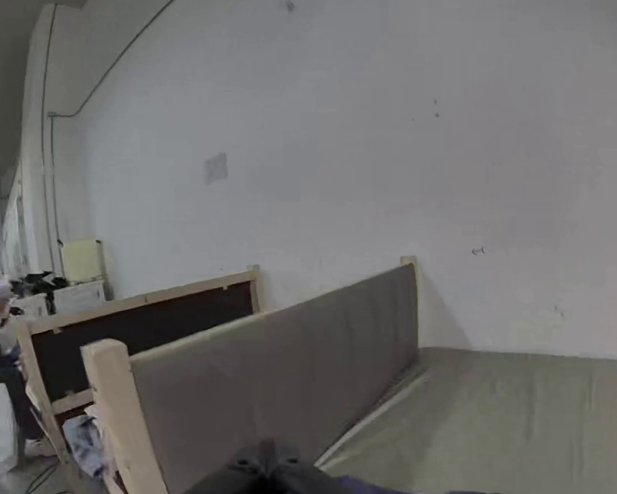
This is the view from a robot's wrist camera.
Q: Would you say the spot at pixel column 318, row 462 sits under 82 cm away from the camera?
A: yes
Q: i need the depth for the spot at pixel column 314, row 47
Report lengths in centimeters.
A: 147.2 cm
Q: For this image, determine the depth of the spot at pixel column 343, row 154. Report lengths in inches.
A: 57.2 in
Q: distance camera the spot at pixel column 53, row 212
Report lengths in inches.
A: 124.7 in
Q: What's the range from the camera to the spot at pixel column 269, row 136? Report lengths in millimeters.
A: 1672 mm
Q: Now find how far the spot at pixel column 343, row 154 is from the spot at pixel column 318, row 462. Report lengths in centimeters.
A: 124.4 cm
